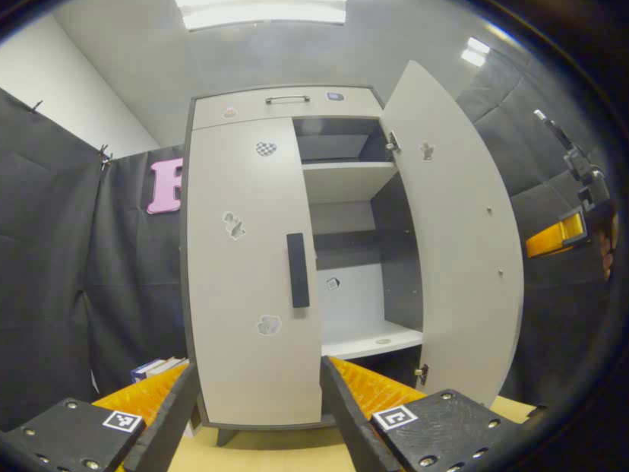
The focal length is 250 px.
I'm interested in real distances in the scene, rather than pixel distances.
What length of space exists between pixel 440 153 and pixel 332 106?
0.35m

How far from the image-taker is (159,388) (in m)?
0.09

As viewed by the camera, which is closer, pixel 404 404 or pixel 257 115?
pixel 404 404

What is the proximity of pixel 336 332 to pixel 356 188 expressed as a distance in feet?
1.55

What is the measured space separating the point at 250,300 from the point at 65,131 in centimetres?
139.8

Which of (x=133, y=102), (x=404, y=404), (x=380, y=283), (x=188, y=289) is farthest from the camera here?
(x=133, y=102)

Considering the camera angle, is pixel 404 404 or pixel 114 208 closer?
pixel 404 404

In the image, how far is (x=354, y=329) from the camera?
26.21 inches

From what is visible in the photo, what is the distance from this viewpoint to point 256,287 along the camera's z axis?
0.44 meters

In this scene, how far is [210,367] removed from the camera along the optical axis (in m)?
0.40

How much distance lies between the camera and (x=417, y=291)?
538mm

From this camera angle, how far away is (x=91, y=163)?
0.87 metres

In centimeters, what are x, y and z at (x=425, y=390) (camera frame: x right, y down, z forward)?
(27.4, 36.8, 39.6)

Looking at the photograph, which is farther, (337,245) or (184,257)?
(337,245)

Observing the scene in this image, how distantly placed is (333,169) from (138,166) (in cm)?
111.2

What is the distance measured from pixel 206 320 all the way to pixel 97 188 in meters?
1.20

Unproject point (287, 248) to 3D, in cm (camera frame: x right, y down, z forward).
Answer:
(-4.8, 2.6, 43.1)

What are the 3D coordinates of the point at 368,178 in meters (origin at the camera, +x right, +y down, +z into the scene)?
(0.151, -0.173, 0.627)

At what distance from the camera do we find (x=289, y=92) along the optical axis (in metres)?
0.59

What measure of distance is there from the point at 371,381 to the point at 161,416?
10.6cm

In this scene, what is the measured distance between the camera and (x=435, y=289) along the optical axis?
441 millimetres

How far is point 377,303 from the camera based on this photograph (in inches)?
29.03

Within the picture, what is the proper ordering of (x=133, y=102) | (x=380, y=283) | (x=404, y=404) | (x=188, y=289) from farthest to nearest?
1. (x=133, y=102)
2. (x=380, y=283)
3. (x=188, y=289)
4. (x=404, y=404)
